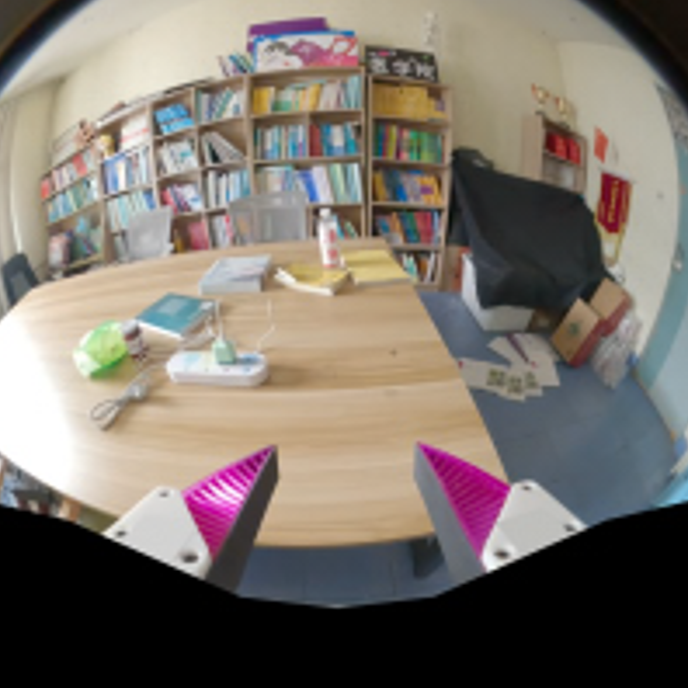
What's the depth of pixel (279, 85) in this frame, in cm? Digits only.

151

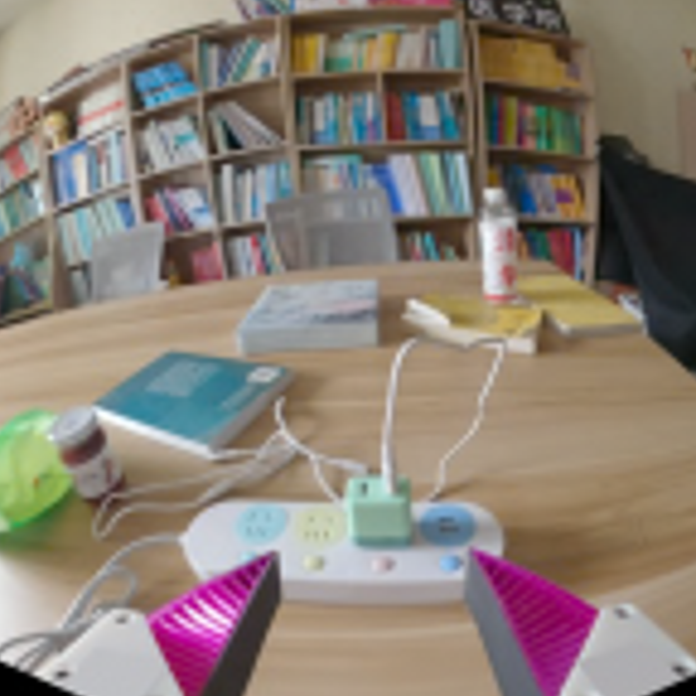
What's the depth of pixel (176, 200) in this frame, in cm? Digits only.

186

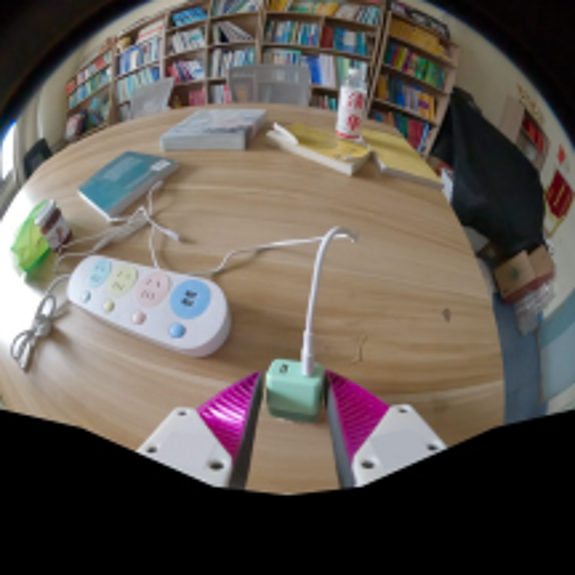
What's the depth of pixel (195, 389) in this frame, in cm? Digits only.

19

